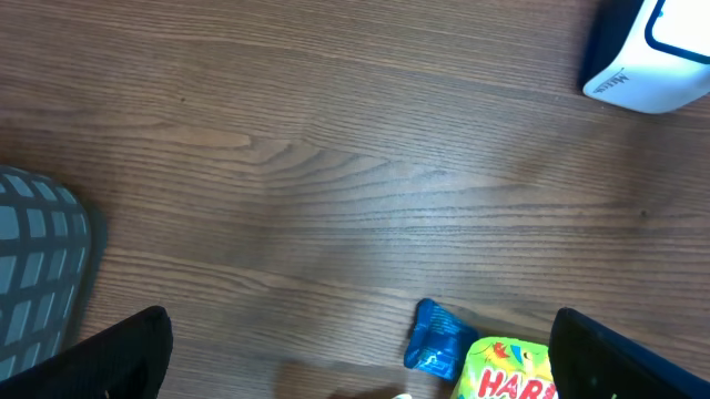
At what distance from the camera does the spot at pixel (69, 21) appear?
33.9 cm
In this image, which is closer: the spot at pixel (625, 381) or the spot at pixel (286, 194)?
the spot at pixel (625, 381)
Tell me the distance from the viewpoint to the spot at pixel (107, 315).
32.5 cm
